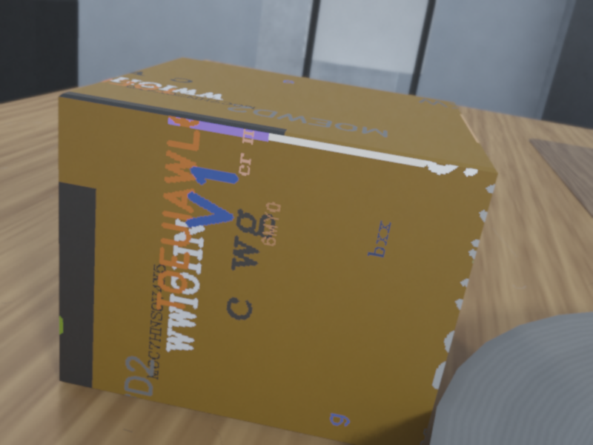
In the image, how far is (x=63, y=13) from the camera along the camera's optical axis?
1.694 meters

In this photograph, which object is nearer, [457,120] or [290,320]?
[290,320]

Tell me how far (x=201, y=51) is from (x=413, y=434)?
329.2 centimetres

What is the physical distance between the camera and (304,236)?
0.150 meters

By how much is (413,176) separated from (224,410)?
86 mm

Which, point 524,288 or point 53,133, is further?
point 53,133

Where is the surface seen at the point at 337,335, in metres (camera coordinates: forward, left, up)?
(0.158, -0.011, -0.030)

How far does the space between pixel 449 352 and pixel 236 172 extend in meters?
0.121

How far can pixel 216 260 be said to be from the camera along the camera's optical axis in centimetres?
15.6

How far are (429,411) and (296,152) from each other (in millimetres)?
79

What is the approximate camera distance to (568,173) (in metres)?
0.507

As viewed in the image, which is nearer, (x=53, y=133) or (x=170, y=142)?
(x=170, y=142)

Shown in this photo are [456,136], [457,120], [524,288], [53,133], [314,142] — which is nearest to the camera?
[314,142]

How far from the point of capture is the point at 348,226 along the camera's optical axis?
147mm

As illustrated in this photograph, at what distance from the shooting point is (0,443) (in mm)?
153

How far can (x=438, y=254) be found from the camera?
14.6cm

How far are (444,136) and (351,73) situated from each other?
2319 millimetres

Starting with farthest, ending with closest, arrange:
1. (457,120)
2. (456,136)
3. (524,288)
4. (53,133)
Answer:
(53,133) > (524,288) > (457,120) > (456,136)

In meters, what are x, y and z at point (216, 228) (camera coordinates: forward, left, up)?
(0.152, 0.020, -0.001)

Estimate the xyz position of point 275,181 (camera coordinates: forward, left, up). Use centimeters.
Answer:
(14.6, 0.5, 1.0)

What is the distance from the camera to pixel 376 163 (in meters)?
0.141

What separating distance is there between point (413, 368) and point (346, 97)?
91 millimetres

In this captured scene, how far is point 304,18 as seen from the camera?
237.8 cm
